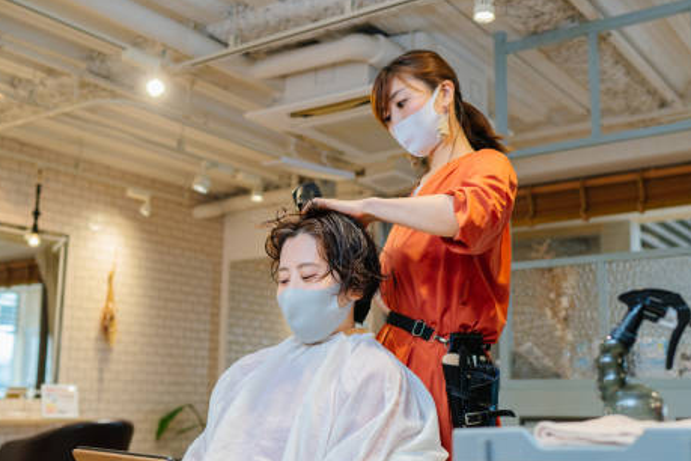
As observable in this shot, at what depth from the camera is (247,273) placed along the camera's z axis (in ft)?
29.3

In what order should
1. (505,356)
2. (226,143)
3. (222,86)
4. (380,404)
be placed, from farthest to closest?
(226,143) → (222,86) → (505,356) → (380,404)

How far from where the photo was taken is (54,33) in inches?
210

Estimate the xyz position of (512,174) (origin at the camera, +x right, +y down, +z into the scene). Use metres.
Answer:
(0.34, -0.12, 1.74)

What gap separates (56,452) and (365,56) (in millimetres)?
2882

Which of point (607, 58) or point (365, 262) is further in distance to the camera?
point (607, 58)

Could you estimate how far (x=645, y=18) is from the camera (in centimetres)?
457

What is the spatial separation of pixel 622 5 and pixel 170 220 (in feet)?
16.5

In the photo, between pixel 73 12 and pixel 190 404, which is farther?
pixel 190 404

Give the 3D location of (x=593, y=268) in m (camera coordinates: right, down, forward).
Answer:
(1.36, 0.21, 4.63)

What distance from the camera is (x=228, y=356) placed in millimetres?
8504

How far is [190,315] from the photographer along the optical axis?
28.1 ft

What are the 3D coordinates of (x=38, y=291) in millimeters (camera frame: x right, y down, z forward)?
(-2585, 514, 7305)

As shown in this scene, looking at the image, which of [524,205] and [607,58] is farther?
[524,205]

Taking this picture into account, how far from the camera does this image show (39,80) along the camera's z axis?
19.2ft

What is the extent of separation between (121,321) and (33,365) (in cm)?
93

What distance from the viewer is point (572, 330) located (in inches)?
185

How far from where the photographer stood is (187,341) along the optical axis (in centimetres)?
850

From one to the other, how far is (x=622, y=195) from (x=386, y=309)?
5.51m

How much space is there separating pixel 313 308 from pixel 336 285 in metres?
0.06

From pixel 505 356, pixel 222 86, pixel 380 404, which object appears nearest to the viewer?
pixel 380 404

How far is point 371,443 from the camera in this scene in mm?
1485

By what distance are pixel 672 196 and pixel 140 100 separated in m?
4.11
